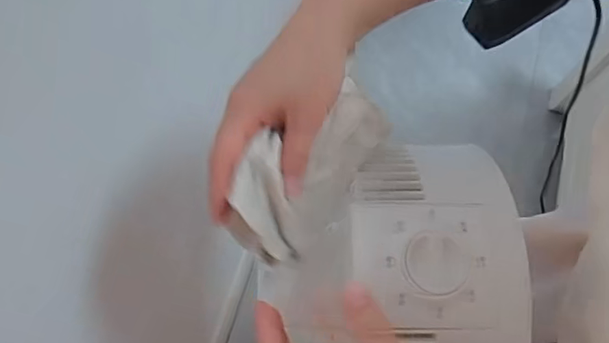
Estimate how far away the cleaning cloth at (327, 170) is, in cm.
35.0
